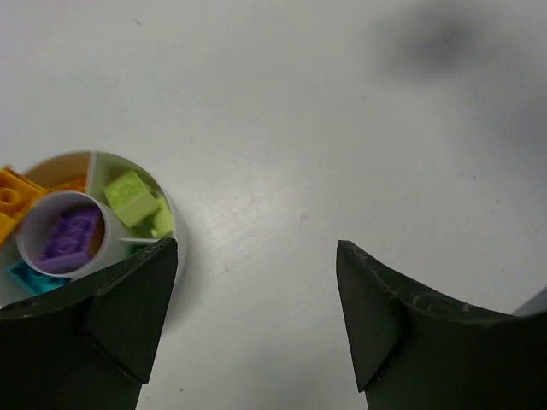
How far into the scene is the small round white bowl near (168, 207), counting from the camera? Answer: Around 11.3 inches.
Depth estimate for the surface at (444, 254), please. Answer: The surface at (444, 254) sits about 14.7 inches away.
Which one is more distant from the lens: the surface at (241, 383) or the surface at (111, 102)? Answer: Probably the surface at (111, 102).
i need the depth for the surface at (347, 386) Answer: I'd say 13.1 inches.
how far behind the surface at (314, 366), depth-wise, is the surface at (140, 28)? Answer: The gap is 3.1 inches.
